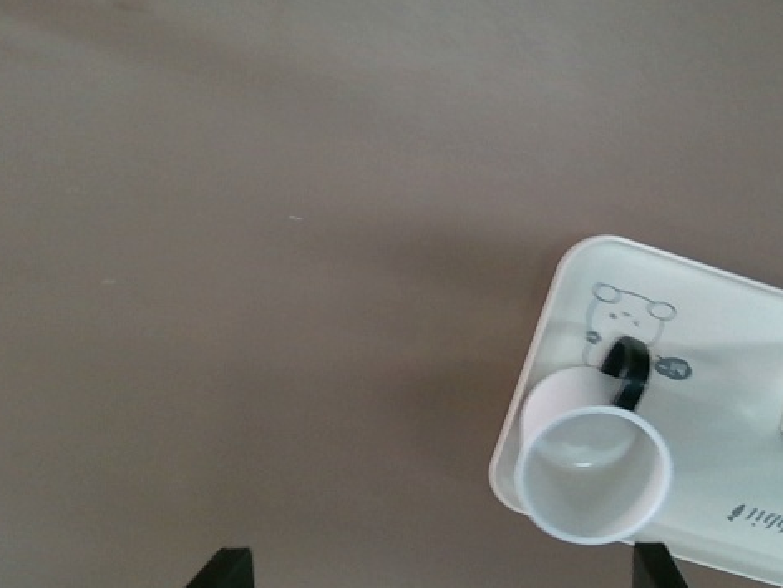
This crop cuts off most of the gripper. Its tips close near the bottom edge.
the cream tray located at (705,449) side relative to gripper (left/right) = Right.
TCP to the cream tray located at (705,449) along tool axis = 31.1 centimeters.
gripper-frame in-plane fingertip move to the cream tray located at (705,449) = Right by 17.3 centimeters and down by 6.5 centimeters.
